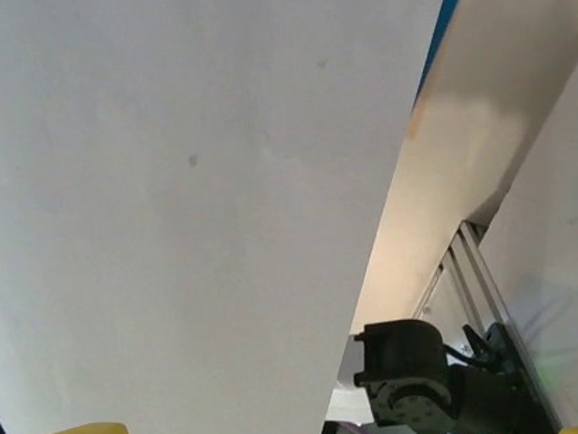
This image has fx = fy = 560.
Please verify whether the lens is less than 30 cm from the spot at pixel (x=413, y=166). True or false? false
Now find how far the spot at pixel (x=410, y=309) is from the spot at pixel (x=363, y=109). The 3D distance between the spot at pixel (x=363, y=109) and the spot at pixel (x=410, y=309) comes to 73.3 cm.
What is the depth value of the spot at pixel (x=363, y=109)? In this image, the depth of the spot at pixel (x=363, y=109) is roughly 12.8 cm.
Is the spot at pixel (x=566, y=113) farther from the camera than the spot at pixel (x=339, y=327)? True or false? true
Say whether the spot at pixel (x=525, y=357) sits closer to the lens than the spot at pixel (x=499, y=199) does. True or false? true
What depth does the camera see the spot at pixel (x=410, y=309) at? In camera coordinates, the spot at pixel (x=410, y=309) has a depth of 82.2 cm.
